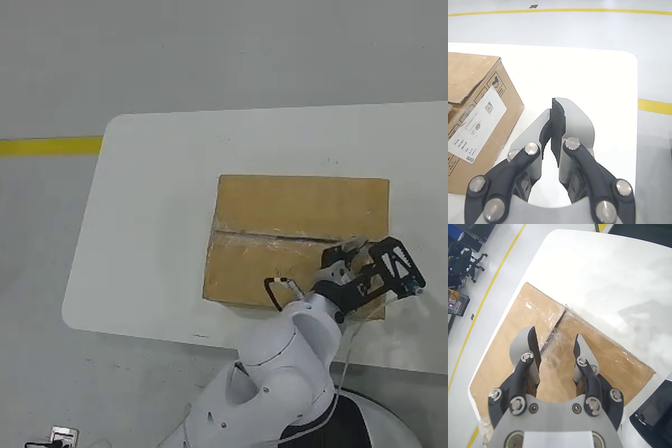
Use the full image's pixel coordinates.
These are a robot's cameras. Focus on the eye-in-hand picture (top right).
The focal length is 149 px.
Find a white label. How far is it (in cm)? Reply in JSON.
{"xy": [481, 125], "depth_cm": 27.1}
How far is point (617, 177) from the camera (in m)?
0.281
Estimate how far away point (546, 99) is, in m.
0.415
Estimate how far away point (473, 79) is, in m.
0.251
